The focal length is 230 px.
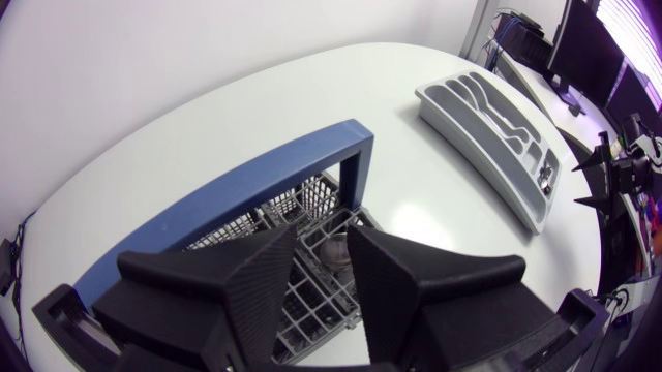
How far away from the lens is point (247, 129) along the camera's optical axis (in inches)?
15.77

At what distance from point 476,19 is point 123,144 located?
108.0 cm

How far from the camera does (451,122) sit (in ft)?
1.179

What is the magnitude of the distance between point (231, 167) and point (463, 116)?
0.450 meters

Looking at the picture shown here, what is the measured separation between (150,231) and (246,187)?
43 mm

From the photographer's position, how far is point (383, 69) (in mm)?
542

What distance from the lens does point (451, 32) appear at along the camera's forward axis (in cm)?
90.4

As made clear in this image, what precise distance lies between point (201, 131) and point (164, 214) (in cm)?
37.4

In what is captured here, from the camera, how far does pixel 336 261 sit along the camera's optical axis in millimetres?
145

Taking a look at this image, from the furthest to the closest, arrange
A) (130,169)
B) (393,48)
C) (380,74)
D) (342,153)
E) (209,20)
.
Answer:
(393,48), (380,74), (209,20), (130,169), (342,153)

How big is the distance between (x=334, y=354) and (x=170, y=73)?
565 mm

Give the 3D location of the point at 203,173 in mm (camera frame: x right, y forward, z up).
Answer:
(-190, 344, -7)

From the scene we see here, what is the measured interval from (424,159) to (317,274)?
0.299m

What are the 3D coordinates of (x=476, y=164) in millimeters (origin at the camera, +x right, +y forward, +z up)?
(281, 359, 7)

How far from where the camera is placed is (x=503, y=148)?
1.150 feet

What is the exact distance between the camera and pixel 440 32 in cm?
85.3

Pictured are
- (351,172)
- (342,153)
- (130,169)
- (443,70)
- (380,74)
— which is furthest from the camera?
(443,70)

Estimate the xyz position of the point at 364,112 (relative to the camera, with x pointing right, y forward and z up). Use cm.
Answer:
(8.3, 43.8, 10.9)

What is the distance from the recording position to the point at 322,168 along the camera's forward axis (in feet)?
0.336

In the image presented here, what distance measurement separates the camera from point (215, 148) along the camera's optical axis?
374mm

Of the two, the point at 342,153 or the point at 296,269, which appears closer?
the point at 342,153

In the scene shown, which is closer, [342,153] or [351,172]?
[342,153]

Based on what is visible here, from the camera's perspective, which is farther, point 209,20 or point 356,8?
point 356,8
